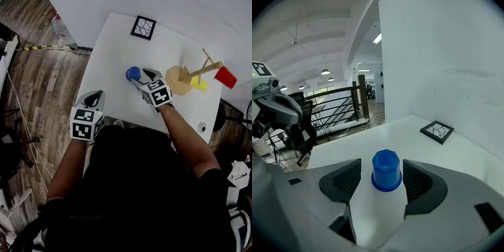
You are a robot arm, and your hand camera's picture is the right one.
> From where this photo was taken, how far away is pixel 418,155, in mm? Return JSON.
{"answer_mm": 205}
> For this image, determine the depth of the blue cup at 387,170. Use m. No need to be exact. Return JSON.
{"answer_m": 0.11}
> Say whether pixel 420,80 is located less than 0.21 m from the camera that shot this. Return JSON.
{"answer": false}
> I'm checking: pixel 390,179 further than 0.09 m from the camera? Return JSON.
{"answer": true}
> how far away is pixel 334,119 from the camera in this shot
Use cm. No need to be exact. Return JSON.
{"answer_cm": 209}
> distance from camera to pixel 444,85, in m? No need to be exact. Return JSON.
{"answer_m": 0.25}
